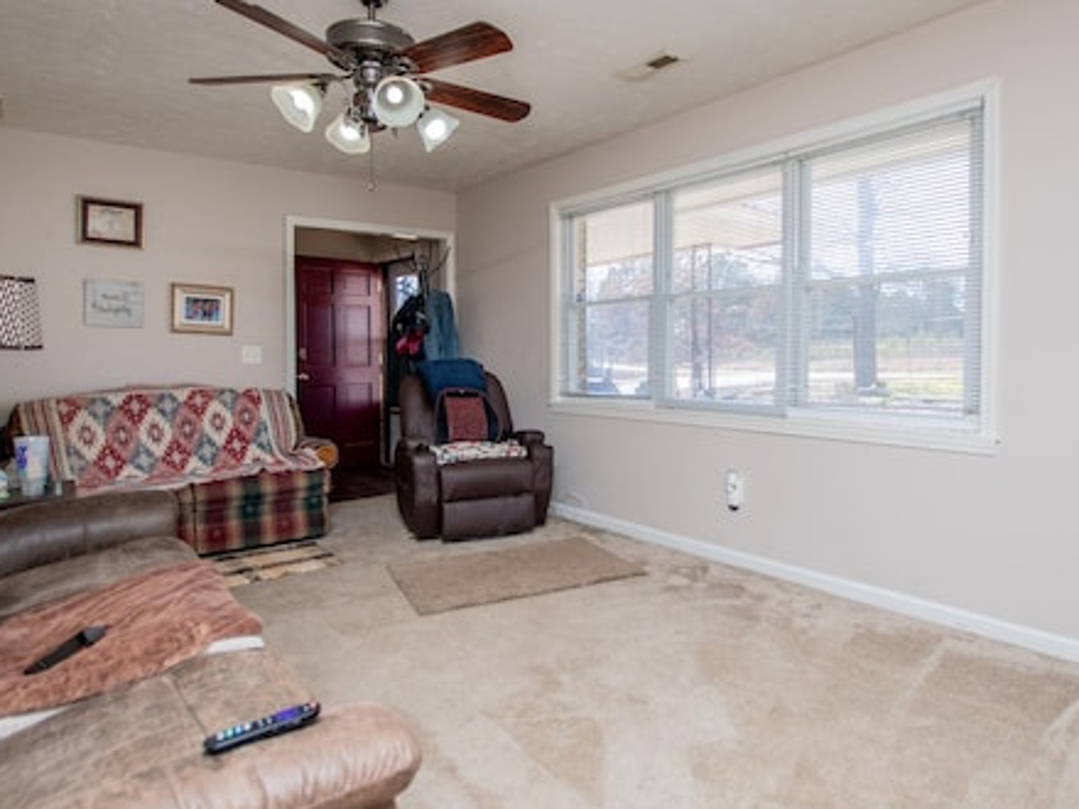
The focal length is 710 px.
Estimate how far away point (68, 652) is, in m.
1.641
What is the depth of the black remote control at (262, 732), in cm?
104.4
